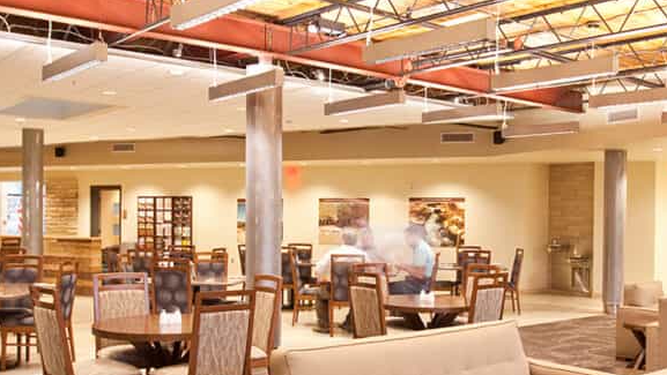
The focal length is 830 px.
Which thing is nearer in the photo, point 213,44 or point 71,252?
point 213,44

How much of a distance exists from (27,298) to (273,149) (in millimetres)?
3070

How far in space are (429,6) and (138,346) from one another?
483 centimetres

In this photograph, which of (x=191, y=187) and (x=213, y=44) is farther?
(x=191, y=187)

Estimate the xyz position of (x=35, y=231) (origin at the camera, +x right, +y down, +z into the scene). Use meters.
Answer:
(-5.30, 0.76, 15.60)

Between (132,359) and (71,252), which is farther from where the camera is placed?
(71,252)

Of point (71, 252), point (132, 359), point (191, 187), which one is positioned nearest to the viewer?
point (132, 359)

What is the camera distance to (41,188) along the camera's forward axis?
53.5 ft

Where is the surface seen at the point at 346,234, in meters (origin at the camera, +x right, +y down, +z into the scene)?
(0.34, 1.05, 18.76)

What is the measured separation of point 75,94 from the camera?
11213 millimetres

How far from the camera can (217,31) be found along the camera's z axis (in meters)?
8.82

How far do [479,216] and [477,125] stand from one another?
8.96 ft

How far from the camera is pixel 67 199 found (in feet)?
76.1

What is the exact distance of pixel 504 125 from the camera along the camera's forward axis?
1365cm

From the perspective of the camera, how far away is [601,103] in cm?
1021

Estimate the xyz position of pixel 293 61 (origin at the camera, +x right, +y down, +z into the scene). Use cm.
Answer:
(-45, -150, 984)

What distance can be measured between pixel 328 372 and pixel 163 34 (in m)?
4.99

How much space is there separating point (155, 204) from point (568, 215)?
33.8ft

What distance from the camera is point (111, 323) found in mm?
6070

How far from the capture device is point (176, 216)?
21.0 metres

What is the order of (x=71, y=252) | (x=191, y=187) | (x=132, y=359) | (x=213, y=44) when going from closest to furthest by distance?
(x=132, y=359)
(x=213, y=44)
(x=71, y=252)
(x=191, y=187)

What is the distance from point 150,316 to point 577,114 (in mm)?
8604

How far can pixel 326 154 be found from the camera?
17149mm
